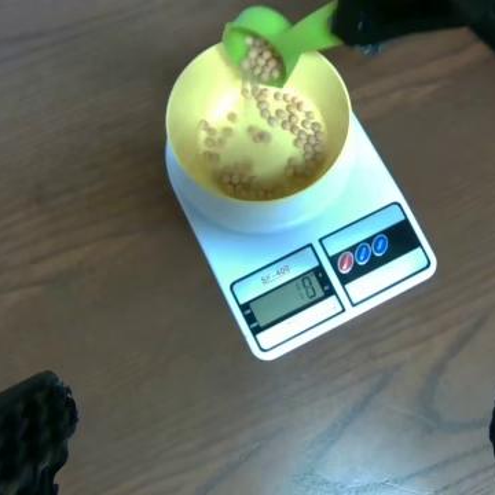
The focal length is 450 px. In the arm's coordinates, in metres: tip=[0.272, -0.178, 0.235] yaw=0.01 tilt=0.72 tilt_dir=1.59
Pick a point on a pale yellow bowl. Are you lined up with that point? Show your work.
Pale yellow bowl: at (205, 95)
Where the gripper would land, going straight down: (286, 378)
Gap right in the image: about -0.058 m
Gap up in the image: about 0.192 m
Image right, in the arm's axes = (cos(yaw), sin(yaw)) = (cos(0.01), sin(0.01)) = (1.000, 0.010)
Image up, in the arm's axes = (-sin(yaw), cos(yaw)) = (-0.010, 1.000)
Move = gap right * image right + gap up * image up = -0.058 * (1.000, 0.010) + 0.192 * (-0.010, 1.000) = (-0.060, 0.191) m
Target = tip + move = (0.272, -0.178) + (-0.060, 0.191) = (0.212, 0.013) m
Distance to move = sqrt((-0.060)^2 + 0.191^2) = 0.200 m
Lined up (within 0.02 m)? 0.200 >= 0.02, so no
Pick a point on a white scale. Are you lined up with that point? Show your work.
White scale: at (305, 275)
Where the gripper would land, going straight down: (286, 378)
Gap right in the image: about 0.014 m
Gap up in the image: about 0.073 m
Image right, in the arm's axes = (cos(yaw), sin(yaw)) = (cos(0.01), sin(0.01)) = (1.000, 0.010)
Image up, in the arm's axes = (-sin(yaw), cos(yaw)) = (-0.010, 1.000)
Move = gap right * image right + gap up * image up = 0.014 * (1.000, 0.010) + 0.073 * (-0.010, 1.000) = (0.013, 0.073) m
Target = tip + move = (0.272, -0.178) + (0.013, 0.073) = (0.285, -0.105) m
Distance to move = sqrt(0.013^2 + 0.073^2) = 0.074 m
Lined up (within 0.02 m)? 0.074 >= 0.02, so no
